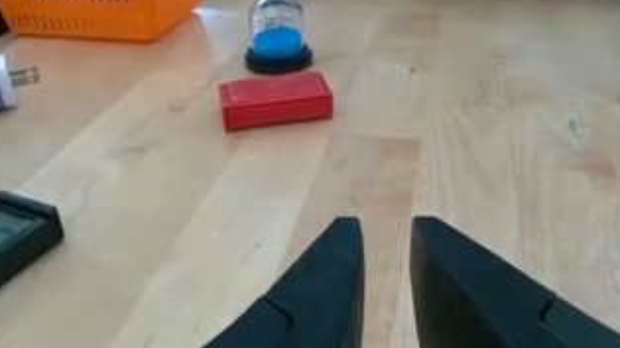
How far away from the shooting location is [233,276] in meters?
0.25

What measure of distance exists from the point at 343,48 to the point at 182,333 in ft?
0.91

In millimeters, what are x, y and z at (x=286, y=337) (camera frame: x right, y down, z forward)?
(-2, 17, 66)

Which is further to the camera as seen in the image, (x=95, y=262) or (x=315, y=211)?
(x=315, y=211)

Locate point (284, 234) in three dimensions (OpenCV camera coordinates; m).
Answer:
(-0.011, 0.025, 0.270)

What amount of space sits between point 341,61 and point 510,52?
118 mm

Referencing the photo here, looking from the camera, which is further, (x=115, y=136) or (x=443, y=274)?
(x=115, y=136)

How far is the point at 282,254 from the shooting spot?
0.26 metres

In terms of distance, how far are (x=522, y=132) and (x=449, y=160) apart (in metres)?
0.05

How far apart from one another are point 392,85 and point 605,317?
20.8 cm

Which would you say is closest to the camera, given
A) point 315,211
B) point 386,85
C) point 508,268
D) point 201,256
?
point 508,268

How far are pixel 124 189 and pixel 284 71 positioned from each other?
0.15 meters

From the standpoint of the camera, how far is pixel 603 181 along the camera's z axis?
0.29 meters

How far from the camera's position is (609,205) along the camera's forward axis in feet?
0.91

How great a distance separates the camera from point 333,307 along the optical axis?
0.07 meters

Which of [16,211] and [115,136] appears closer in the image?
[16,211]

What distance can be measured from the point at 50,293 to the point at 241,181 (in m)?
0.10

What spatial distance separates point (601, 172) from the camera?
0.983ft

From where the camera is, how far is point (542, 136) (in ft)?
1.09

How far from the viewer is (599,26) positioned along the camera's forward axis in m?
0.47

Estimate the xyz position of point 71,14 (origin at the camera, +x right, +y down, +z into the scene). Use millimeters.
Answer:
(-179, -120, 473)

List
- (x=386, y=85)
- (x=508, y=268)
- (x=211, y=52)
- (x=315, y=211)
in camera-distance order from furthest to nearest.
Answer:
(x=211, y=52), (x=386, y=85), (x=315, y=211), (x=508, y=268)

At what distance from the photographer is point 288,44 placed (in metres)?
0.41
